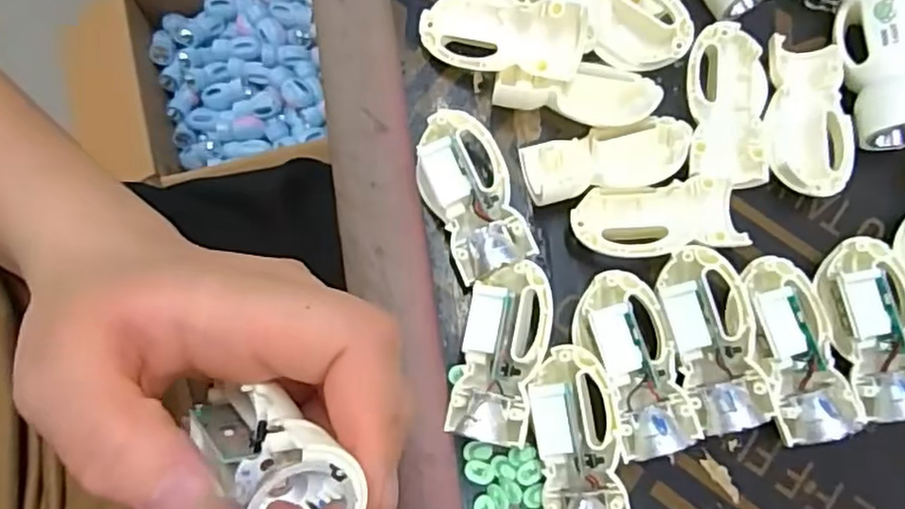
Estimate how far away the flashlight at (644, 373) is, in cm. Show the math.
Endpoints: (596, 275), (673, 454)
Actual size: about 7.3 cm
Size in the image = sqrt((673 - 596)^2 + (454 - 275)^2) = 195 px
Focal length: about 670 px
Depth = focal length * actual size / size in the image = 670 * 7.3 / 195 = 25.1 cm
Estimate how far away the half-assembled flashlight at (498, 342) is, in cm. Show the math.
Endpoints: (523, 260), (484, 442)
Actual size: about 6.9 cm
Size in the image = sqrt((523 - 484)^2 + (442 - 260)^2) = 186 px
Depth = focal length * actual size / size in the image = 670 * 6.9 / 186 = 24.9 cm
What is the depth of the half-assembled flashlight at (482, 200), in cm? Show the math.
Endpoints: (432, 113), (503, 265)
Actual size: about 6.5 cm
Size in the image = sqrt((503 - 432)^2 + (265 - 113)^2) = 168 px
Depth = focal length * actual size / size in the image = 670 * 6.5 / 168 = 25.9 cm
